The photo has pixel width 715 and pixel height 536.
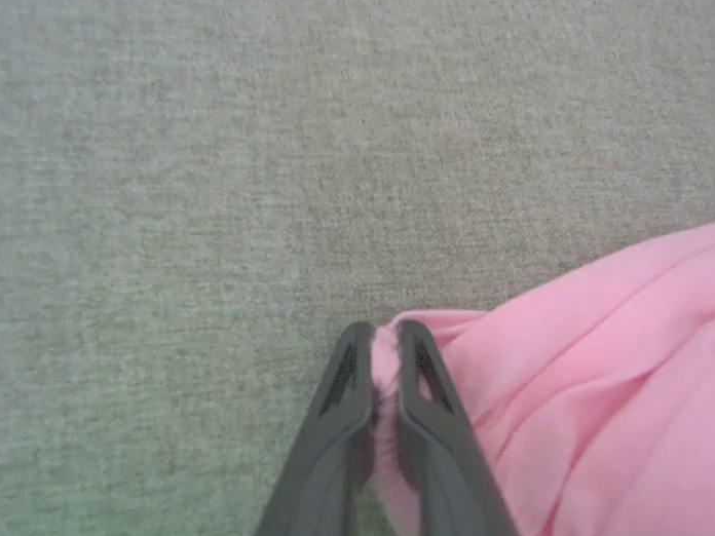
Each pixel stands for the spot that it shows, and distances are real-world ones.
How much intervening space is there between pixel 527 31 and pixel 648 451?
0.381 ft

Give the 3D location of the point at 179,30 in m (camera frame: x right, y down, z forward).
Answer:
(-0.042, -0.056, 0.121)

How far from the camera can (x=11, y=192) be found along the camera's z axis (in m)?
0.10

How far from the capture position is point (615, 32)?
0.15 metres

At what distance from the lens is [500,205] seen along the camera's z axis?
0.12 m

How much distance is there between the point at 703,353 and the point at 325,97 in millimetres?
103

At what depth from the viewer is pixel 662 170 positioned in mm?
131

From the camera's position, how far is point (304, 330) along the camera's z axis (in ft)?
0.33

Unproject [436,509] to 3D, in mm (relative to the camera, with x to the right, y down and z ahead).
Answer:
(10, 30, 62)

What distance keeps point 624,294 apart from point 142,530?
0.10m

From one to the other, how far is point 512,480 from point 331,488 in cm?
4.3

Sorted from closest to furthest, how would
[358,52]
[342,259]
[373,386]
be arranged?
[373,386]
[342,259]
[358,52]

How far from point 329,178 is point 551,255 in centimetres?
5.4

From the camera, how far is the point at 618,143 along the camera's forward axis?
132 mm

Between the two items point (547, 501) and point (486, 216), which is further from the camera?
point (486, 216)

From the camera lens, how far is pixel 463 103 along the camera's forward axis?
0.417ft

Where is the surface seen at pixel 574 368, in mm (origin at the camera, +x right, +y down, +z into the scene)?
(44, 20, 100)

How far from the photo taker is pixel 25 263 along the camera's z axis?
3.81 inches

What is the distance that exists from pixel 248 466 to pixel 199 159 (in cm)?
6.2

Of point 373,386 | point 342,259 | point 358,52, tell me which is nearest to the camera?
point 373,386

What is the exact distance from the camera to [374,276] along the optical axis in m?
0.11

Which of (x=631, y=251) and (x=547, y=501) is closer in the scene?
(x=547, y=501)
